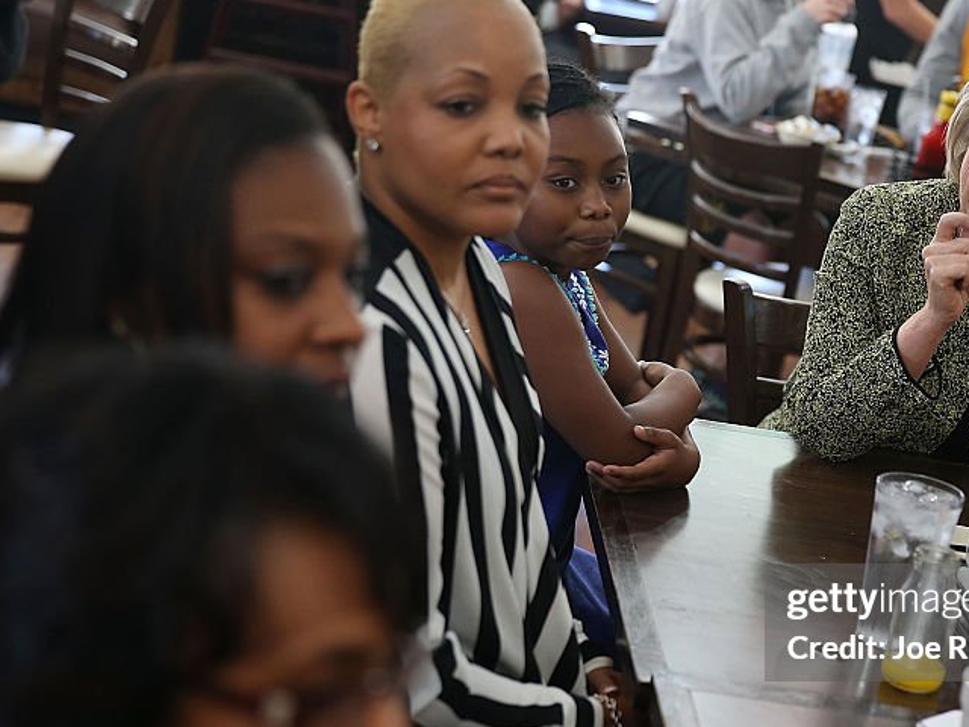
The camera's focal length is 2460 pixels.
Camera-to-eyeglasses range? Depth: 1.21 m.
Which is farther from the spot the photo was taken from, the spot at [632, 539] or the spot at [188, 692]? The spot at [632, 539] is the more distant one.
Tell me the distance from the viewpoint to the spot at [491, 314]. I'd say 1.92 m.
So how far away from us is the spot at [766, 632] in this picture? Maybe 1.84 m.
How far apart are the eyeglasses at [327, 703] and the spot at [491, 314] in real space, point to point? Somewhere around 0.75 m.
